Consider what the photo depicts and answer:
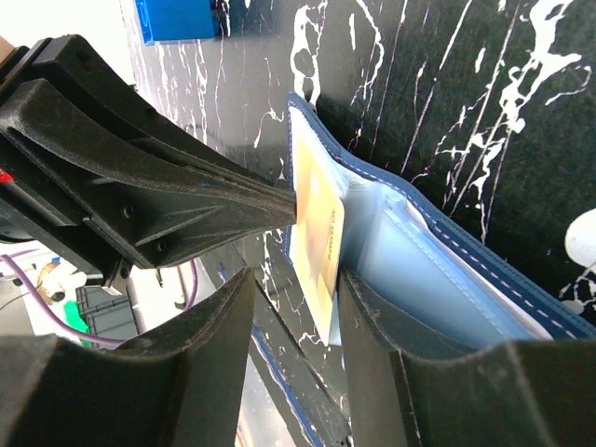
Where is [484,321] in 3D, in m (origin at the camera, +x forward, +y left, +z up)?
(0.090, -0.046, -0.023)

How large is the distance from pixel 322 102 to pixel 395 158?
1.84 inches

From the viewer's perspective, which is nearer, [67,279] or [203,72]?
[203,72]

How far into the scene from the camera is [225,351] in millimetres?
91

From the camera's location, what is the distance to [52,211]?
143 mm

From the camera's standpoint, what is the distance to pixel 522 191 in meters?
0.088

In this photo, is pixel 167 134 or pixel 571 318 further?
pixel 167 134

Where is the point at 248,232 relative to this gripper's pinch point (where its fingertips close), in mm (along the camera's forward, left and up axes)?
(41, 25, 17)

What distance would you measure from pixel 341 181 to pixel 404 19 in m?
0.051

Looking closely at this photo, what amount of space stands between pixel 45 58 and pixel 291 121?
9.9cm

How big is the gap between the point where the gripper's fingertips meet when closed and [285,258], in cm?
8.8

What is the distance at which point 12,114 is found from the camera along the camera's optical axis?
0.117m

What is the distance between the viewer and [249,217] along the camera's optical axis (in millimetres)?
182

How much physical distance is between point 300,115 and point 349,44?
0.037 meters

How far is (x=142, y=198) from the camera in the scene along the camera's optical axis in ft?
0.556

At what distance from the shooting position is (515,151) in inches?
3.44

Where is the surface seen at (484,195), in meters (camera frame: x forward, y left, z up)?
(0.098, -0.050, 0.009)

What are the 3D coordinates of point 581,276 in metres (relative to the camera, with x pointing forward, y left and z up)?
(0.082, -0.064, -0.011)

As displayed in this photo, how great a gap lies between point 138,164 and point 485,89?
0.125 metres

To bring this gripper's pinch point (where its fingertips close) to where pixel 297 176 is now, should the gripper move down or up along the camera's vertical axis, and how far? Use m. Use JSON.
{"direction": "up", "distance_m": 0.043}

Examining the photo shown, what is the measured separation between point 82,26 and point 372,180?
0.675 m

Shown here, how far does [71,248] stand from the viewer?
0.525ft

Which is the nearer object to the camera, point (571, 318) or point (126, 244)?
point (571, 318)

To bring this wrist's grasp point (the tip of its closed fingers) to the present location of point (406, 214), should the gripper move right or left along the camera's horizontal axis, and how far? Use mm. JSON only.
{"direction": "right", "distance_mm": 34}

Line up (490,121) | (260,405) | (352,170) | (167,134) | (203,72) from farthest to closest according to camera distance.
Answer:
(260,405), (203,72), (167,134), (352,170), (490,121)

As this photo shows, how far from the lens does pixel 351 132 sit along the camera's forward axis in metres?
0.141

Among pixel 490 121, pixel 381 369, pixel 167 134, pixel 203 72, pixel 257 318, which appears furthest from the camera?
pixel 257 318
